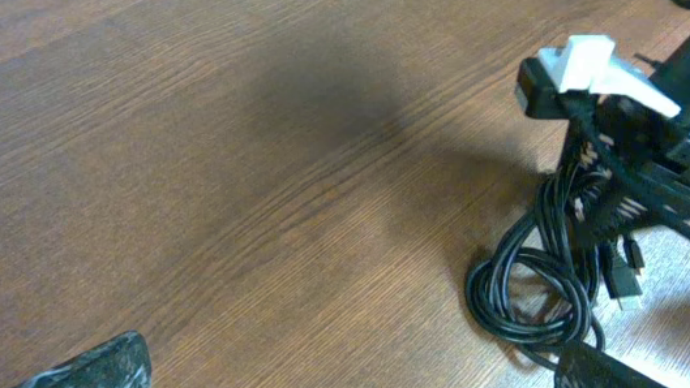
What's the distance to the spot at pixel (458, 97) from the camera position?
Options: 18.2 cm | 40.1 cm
40.1 cm
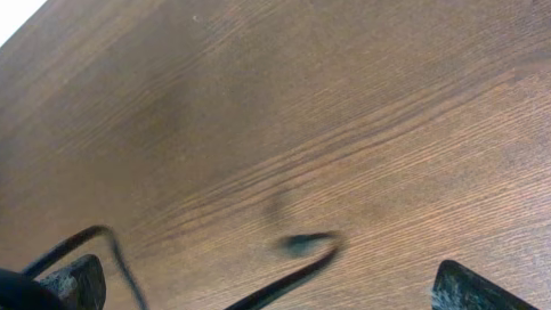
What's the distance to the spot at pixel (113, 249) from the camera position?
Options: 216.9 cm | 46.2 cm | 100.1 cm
46.2 cm
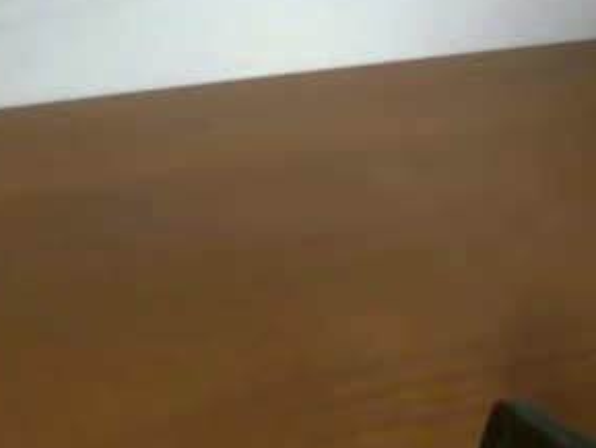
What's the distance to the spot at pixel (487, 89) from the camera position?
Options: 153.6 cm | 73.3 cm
73.3 cm
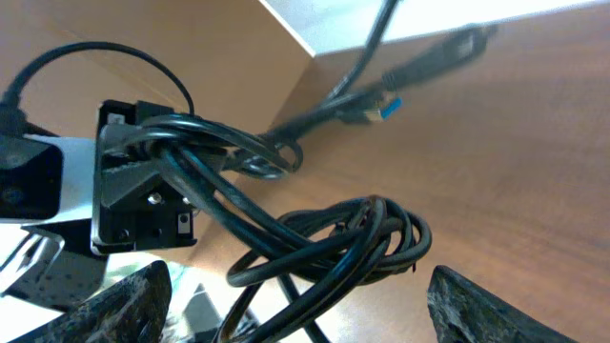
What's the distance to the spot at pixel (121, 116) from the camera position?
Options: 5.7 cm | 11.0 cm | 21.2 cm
21.2 cm
